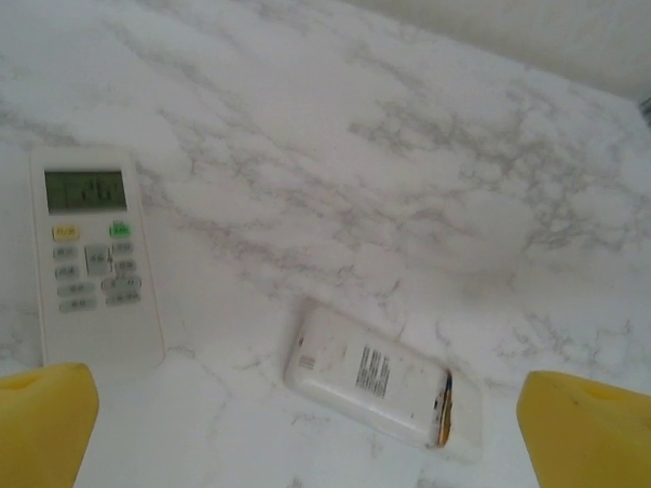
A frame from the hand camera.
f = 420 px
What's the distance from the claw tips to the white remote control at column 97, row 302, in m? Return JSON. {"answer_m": 0.154}
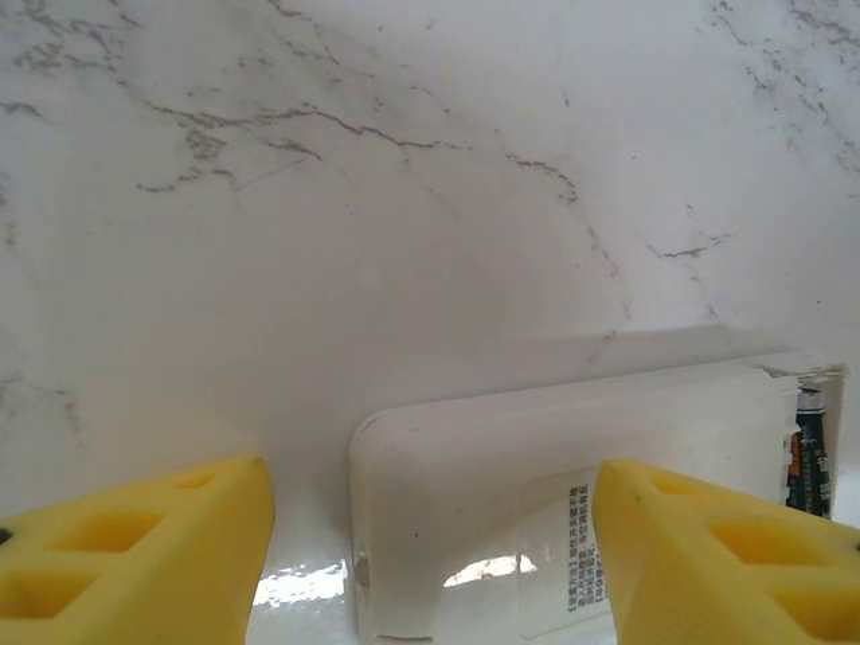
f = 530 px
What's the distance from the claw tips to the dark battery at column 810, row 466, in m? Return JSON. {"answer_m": 0.096}
